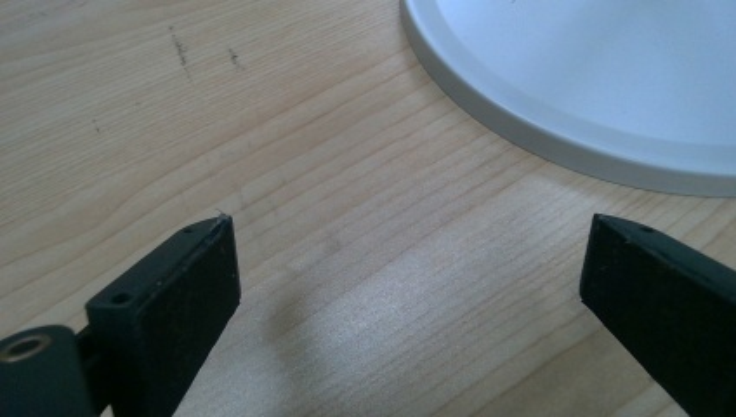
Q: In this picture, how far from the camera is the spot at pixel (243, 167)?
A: Close to 14.2 centimeters.
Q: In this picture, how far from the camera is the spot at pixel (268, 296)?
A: Close to 12.0 centimeters.
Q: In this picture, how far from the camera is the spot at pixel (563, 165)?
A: Close to 13.0 centimeters.
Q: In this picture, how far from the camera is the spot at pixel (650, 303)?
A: Close to 7.0 centimeters.
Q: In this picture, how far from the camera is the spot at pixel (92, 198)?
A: Close to 14.2 centimeters.
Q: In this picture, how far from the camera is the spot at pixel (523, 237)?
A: Close to 12.1 centimeters.
